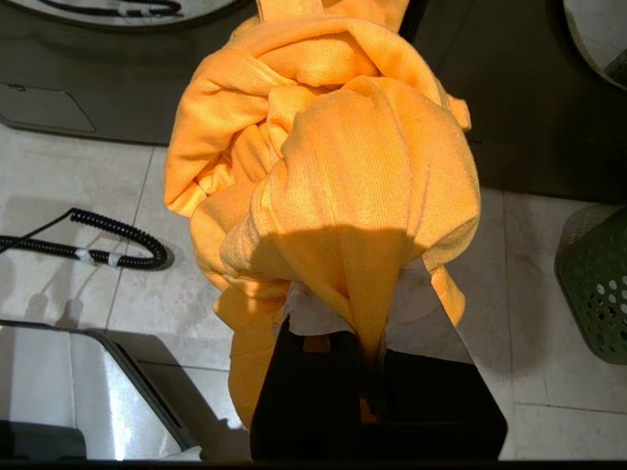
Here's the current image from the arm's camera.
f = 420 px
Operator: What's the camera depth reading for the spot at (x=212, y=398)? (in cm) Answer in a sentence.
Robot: Its depth is about 64.6 cm.
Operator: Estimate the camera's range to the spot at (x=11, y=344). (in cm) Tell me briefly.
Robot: Somewhere near 41.8 cm.
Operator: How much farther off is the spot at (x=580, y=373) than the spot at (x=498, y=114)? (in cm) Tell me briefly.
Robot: About 9.6 cm further away.
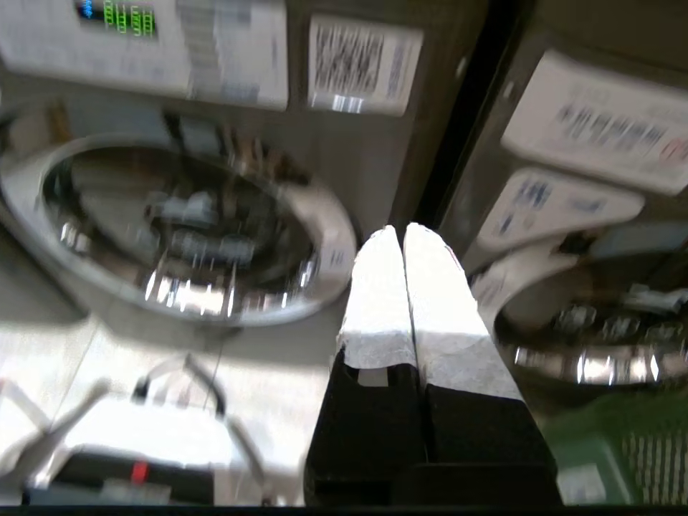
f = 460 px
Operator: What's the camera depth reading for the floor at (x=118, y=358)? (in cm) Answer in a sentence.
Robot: Its depth is about 118.9 cm.
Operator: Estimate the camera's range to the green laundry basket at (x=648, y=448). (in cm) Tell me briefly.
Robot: Somewhere near 106.8 cm.
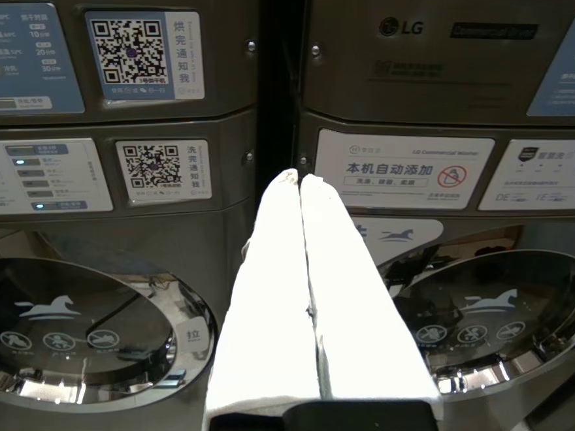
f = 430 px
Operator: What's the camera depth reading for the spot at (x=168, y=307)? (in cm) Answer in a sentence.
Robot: Its depth is about 66.9 cm.
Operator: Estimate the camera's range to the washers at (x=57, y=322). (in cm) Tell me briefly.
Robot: Somewhere near 67.8 cm.
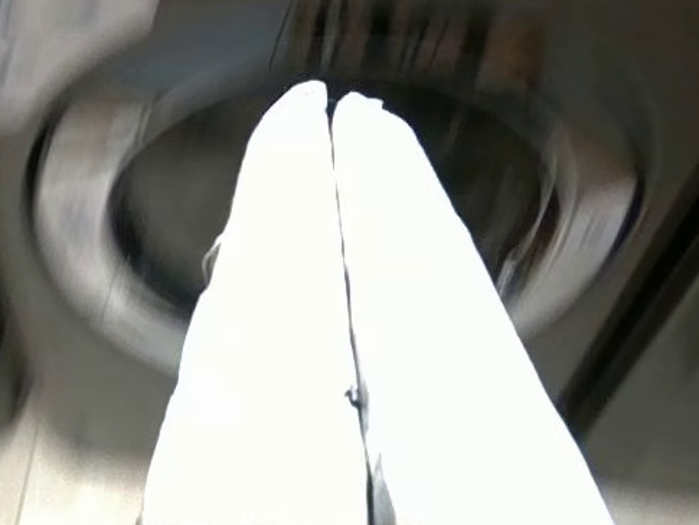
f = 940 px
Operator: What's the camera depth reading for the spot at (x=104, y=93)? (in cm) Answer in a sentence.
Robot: Its depth is about 70.0 cm.
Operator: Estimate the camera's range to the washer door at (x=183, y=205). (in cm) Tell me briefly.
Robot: Somewhere near 82.6 cm.
